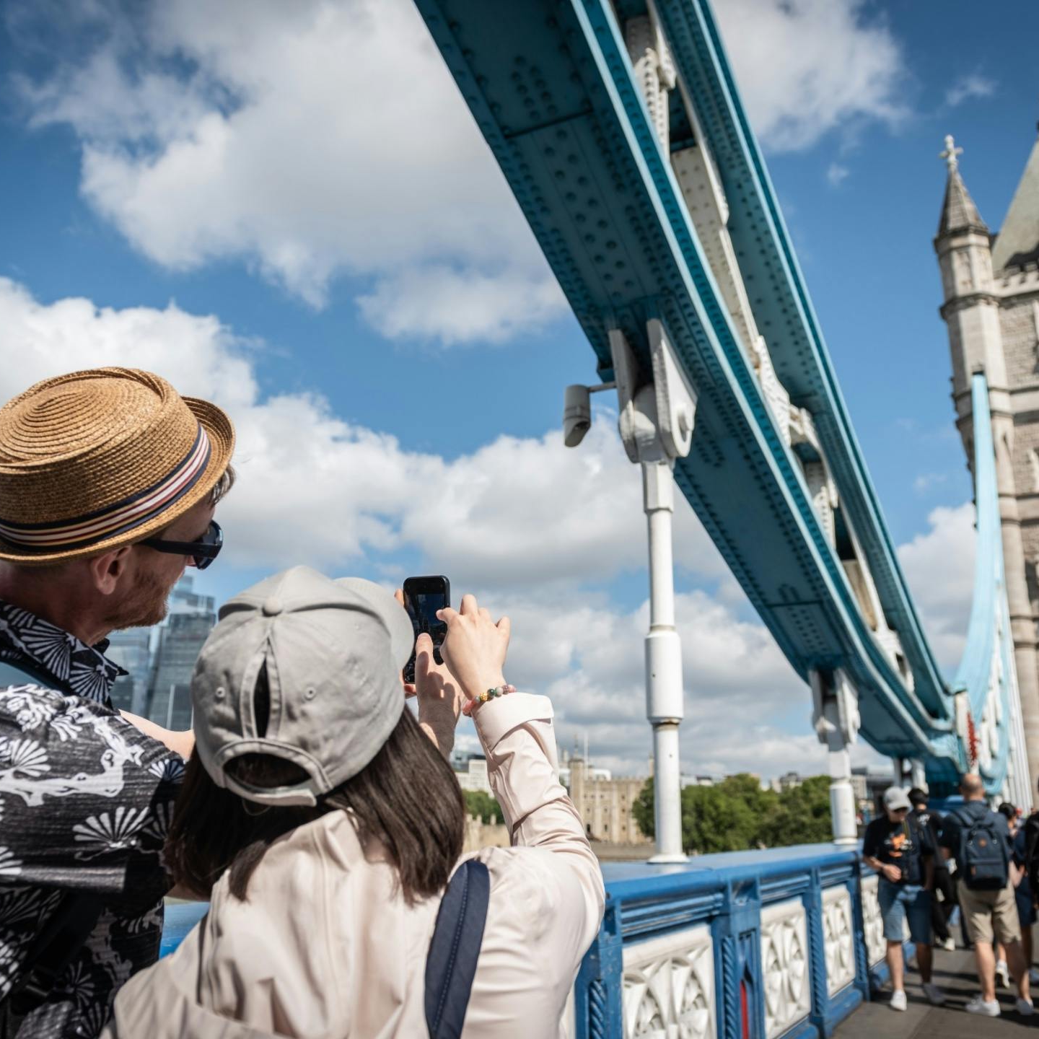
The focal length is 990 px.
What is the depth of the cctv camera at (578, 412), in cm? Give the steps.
Edges: (577, 384), (577, 446)
Actual size ≈ 30.8 cm
Size in pixels = 446 - 384 = 62 px
Depth = focal length * actual size / size in pixels = 990 * 30.8 / 62 = 491.8 cm
